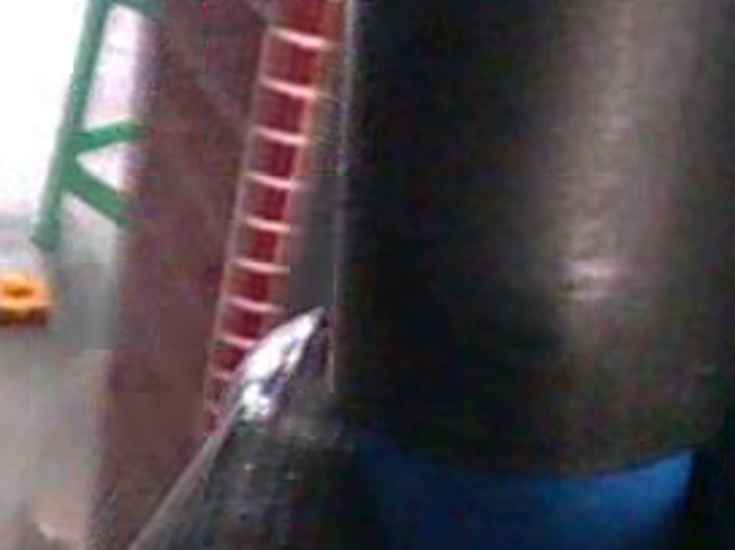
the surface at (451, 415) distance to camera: 6.2 centimeters
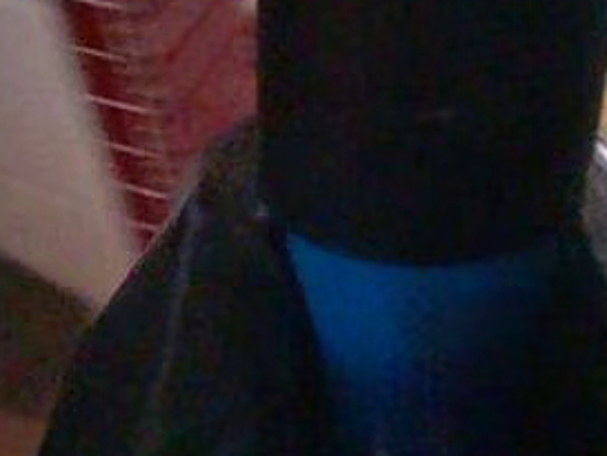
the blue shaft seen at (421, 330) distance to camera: 6.7 centimeters
